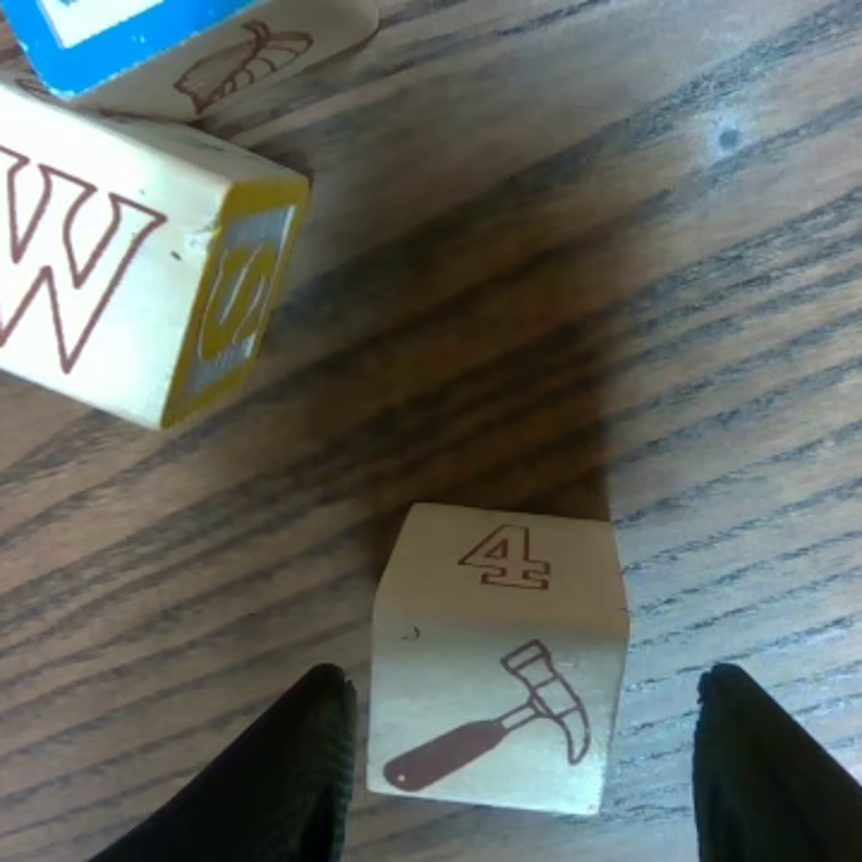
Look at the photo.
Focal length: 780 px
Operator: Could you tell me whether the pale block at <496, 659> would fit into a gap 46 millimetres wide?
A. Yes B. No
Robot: A
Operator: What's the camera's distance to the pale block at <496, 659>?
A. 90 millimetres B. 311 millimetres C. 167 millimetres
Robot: A
